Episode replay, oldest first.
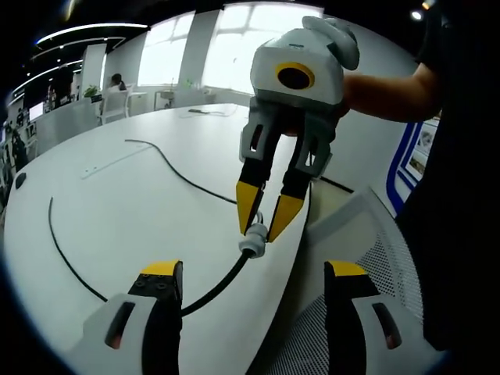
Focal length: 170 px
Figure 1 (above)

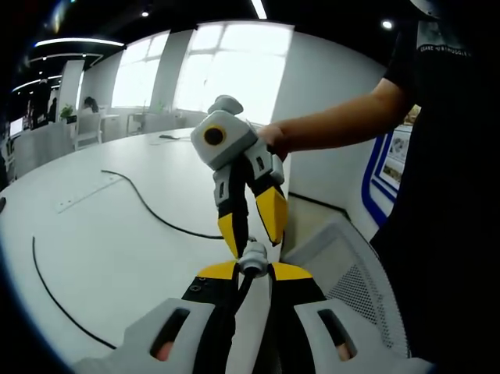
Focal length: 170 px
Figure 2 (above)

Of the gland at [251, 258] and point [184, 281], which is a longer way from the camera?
For the gland at [251, 258] versus point [184, 281], the deeper object is point [184, 281].
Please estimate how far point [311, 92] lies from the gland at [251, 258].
The straight-line distance between point [311, 92] and the gland at [251, 258] is 95.8 in.
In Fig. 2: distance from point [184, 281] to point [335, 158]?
The vector from point [184, 281] to point [335, 158] has a length of 92.4 in.
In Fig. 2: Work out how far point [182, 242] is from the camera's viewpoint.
The image puts point [182, 242] at a depth of 12.7 in.
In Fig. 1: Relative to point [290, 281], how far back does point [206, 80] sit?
Subtracting the depth of point [290, 281] from that of point [206, 80] gives 88.9 in.
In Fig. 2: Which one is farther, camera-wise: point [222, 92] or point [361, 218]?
Of point [222, 92] and point [361, 218], the one sitting further away is point [222, 92].
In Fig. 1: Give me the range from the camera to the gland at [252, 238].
Relative to the camera, the gland at [252, 238] sits at a depth of 5.4 in.
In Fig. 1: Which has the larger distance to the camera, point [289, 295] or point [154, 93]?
Between point [154, 93] and point [289, 295], the one that lies farther from the camera is point [154, 93].
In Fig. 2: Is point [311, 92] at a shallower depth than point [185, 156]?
no
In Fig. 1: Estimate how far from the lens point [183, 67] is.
Point [183, 67] appears at a camera distance of 97.8 in.
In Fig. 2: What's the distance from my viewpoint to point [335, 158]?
Seen from the camera, point [335, 158] lies at a depth of 83.1 in.
